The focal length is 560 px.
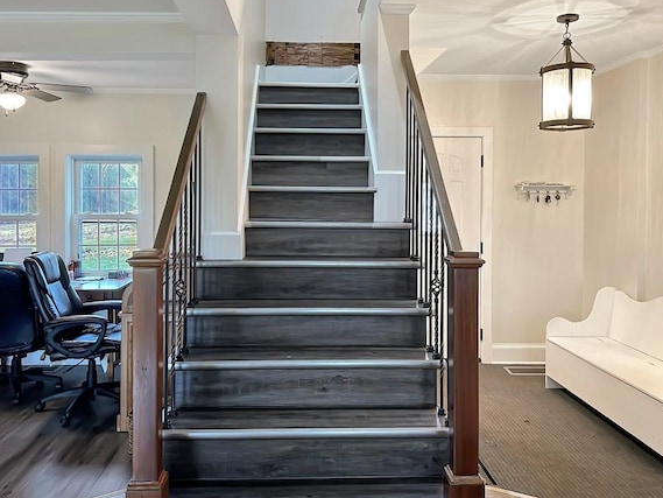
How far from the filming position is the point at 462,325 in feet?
6.88

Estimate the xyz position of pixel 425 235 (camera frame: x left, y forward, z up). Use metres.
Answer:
(-0.47, 2.81, 0.07)

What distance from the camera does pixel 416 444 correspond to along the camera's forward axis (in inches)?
88.7

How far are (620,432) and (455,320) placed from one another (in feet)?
7.10

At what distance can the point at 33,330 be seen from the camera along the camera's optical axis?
3.96 metres

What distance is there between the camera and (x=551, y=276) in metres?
5.01

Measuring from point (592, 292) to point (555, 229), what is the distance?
62cm

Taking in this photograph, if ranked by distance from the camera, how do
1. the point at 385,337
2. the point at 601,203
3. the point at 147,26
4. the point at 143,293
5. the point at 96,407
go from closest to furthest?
the point at 143,293 < the point at 385,337 < the point at 147,26 < the point at 96,407 < the point at 601,203

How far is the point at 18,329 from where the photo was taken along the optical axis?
12.9ft

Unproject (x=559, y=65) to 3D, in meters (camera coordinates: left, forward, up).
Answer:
(-1.31, 3.23, 1.05)

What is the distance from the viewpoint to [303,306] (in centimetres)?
274

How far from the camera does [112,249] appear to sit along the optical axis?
18.0 feet

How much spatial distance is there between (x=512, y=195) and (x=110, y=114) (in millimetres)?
3832

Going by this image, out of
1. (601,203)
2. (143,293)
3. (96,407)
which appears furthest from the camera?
(601,203)

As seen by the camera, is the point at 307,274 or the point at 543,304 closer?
the point at 307,274

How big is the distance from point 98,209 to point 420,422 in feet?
14.0

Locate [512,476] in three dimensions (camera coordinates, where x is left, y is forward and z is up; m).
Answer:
(-0.93, 2.93, -1.17)

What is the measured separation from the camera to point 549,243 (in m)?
4.99

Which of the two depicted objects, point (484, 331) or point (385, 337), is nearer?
point (385, 337)

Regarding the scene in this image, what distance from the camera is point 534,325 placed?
5040 mm

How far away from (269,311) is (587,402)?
242 cm

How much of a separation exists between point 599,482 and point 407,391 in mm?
1227
